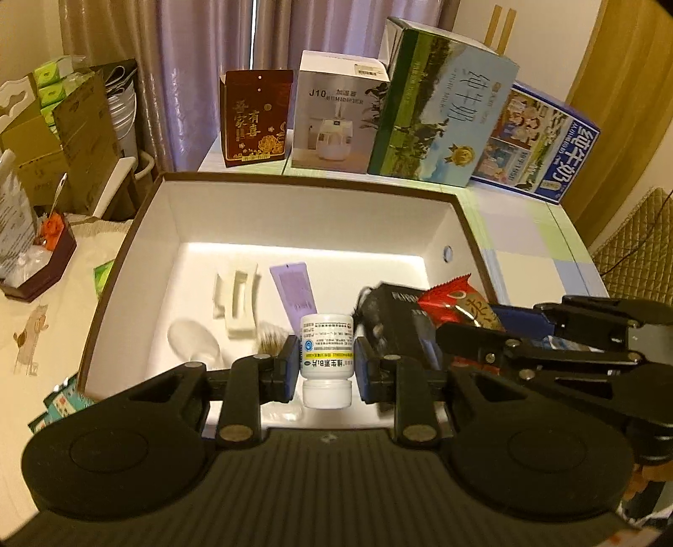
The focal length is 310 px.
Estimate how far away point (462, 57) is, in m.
0.34
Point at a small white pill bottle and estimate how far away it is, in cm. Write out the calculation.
Location: (327, 337)
Opposite edges: (326, 313), (327, 409)
Span in the image = √((327 − 326)² + (409 − 313)²) = 96 px
Actual span ≈ 4.4 cm
Depth = focal length × actual span / span in the image = 310 × 4.4 / 96 = 14.2 cm
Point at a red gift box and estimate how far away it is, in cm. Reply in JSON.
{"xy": [257, 120], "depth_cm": 44.1}
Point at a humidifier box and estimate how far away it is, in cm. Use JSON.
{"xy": [336, 114], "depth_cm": 43.5}
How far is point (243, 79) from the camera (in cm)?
38.2
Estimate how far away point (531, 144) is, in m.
0.49
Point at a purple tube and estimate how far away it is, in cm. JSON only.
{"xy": [294, 290], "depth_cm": 35.3}
